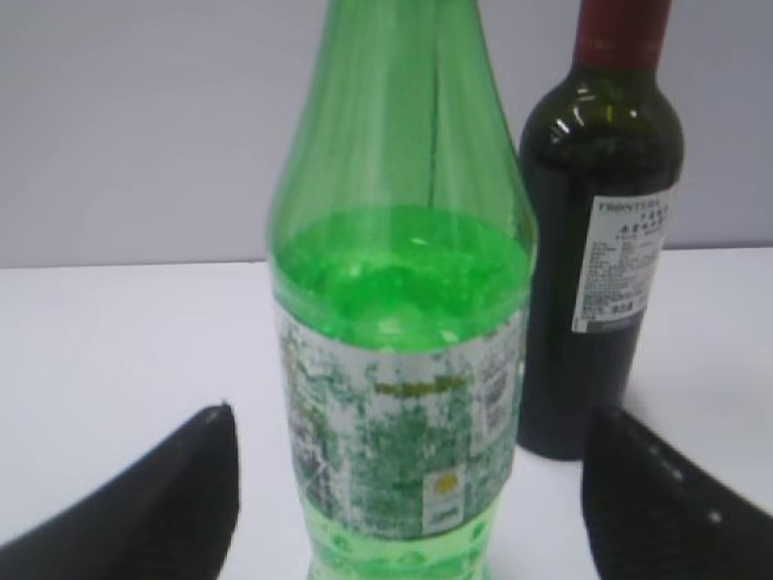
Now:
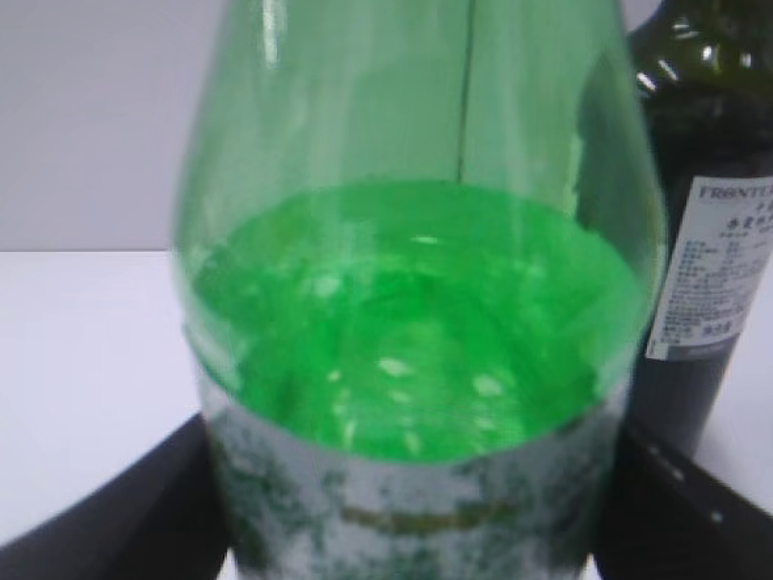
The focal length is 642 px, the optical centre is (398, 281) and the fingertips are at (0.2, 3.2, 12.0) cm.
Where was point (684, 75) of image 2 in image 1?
[587, 124]
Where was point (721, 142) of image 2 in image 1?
[613, 170]
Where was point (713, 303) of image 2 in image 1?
[616, 288]
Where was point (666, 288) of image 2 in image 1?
[581, 277]
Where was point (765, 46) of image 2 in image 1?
[643, 102]
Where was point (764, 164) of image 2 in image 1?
[646, 185]
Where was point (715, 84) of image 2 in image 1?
[609, 130]
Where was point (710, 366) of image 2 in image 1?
[623, 339]
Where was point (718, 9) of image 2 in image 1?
[607, 80]
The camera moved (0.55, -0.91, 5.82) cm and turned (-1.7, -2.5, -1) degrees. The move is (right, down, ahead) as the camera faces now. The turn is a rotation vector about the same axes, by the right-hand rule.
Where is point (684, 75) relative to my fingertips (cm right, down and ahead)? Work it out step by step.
Match in image 1: (587, 124)
Lens distortion: small
Without the rotation = (587, 124) rotated by (1.7, 2.5, 1) degrees = (622, 105)
Shift in x = 622 - 684 = -62 px
Pixels from centre = 622 - 398 = 224 px
Depth = (focal length × move right - pixels from centre × move ahead) / shift = (642 × 0.55 - 224 × 5.82) / (-62) = (353.1 - 1303.68) / (-62) = -950.58 / (-62) = 15.3 cm
Right of the camera ≈ 6.7 cm
Down from the camera ≈ -4.8 cm
Offset = (right, down, depth) - fingertips = (6.7, -4.8, 15.3) - (0.2, 3.2, 12.0) = (6.5, -8.0, 3.3) cm
Between the fingers? no
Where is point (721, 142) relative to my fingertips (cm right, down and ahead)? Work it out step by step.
Match in image 1: (613, 170)
Lens distortion: small
Without the rotation = (613, 170) rotated by (1.7, 2.5, 1) degrees = (648, 152)
Shift in x = 648 - 721 = -73 px
Pixels from centre = 648 - 398 = 250 px
Depth = (focal length × move right - pixels from centre × move ahead) / shift = (642 × 0.55 - 250 × 5.82) / (-73) = (353.1 - 1455) / (-73) = -1101.9 / (-73) = 15.1 cm
Right of the camera = (x - centre x) × depth / focal length = (721 - 398) × 15.1 / 642 = 7.6 cm
Down from the camera = (y - centre y) × depth / focal length = (142 - 281) × 15.1 / 642 = -3.3 cm
Offset = (right, down, depth) - fingertips = (7.6, -3.3, 15.1) - (0.2, 3.2, 12.0) = (7.4, -6.5, 3.1) cm
Between the fingers? no
